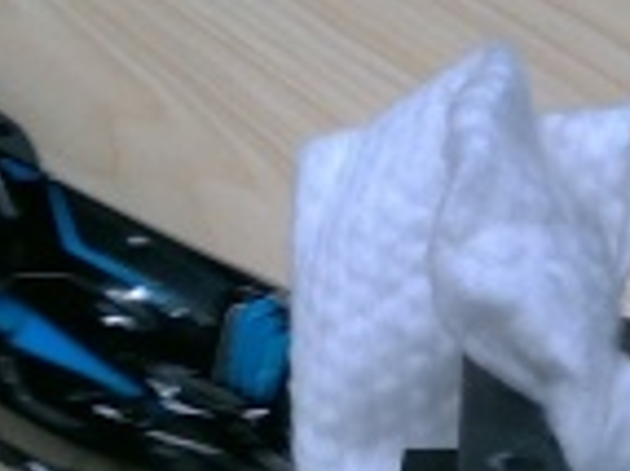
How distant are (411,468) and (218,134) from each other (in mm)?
188

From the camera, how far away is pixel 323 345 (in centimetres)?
10.0

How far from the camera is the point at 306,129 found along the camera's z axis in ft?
0.861

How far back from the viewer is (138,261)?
15.5 centimetres

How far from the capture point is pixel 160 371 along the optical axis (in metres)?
0.145

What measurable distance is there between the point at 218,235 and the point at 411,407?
149 mm

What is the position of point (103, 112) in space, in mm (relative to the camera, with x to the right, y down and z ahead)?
(-55, -33, 277)

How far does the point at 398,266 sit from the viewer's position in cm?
9.7

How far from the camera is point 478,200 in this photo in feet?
0.294

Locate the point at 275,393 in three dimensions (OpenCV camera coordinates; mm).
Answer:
(-5, 23, 140)

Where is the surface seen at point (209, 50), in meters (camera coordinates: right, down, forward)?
(-0.029, -0.053, 0.292)

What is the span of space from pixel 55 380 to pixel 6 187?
3.4 cm

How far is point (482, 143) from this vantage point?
0.093 meters

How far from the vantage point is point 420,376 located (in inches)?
3.71

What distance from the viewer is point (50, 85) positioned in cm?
28.7
